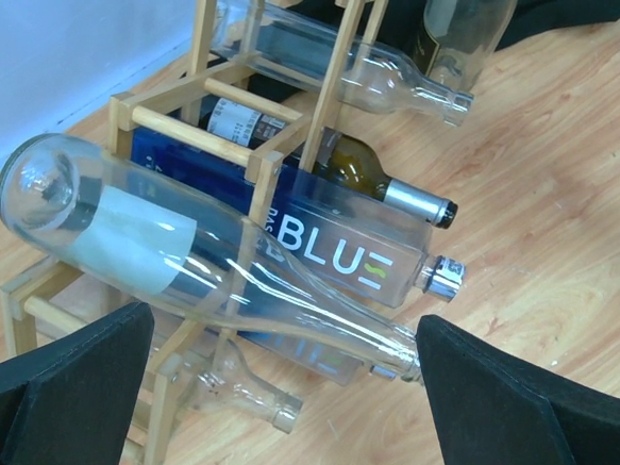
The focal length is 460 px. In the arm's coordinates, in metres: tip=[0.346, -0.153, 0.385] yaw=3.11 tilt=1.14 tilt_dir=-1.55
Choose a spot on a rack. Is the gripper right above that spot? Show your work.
Rack: pixel (30, 292)
Going straight down, the gripper lands at: (316, 362)
Gap right in the image ~ -0.183 m
Gap up in the image ~ 0.034 m
Image right, in the arm's axes = (cos(yaw), sin(yaw)) = (cos(3.11), sin(3.11)) = (-1.000, 0.032)
Image up, in the arm's axes = (-sin(yaw), cos(yaw)) = (-0.032, -1.000)
Move = gap right * image right + gap up * image up = -0.183 * (-1.000, 0.032) + 0.034 * (-0.032, -1.000) = (0.182, -0.040) m
Goal = tip + move = (0.346, -0.153) + (0.182, -0.040) = (0.528, -0.193) m
Length of the move = sqrt(0.182**2 + (-0.040)**2) = 0.186 m
Lined up (within 0.02 m)? 0.186 >= 0.02, so no
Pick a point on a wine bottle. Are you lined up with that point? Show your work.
Wine bottle: pixel (466, 23)
Going straight down, the gripper lands at: (316, 362)
Gap right in the image ~ 0.149 m
Gap up in the image ~ 0.324 m
Image right, in the arm's axes = (cos(yaw), sin(yaw)) = (cos(3.11), sin(3.11)) = (-1.000, 0.032)
Image up, in the arm's axes = (-sin(yaw), cos(yaw)) = (-0.032, -1.000)
Move = gap right * image right + gap up * image up = 0.149 * (-1.000, 0.032) + 0.324 * (-0.032, -1.000) = (-0.159, -0.319) m
Goal = tip + move = (0.346, -0.153) + (-0.159, -0.319) = (0.187, -0.472) m
Length of the move = sqrt((-0.159)**2 + (-0.319)**2) = 0.356 m
Lined up (within 0.02 m)? 0.356 >= 0.02, so no
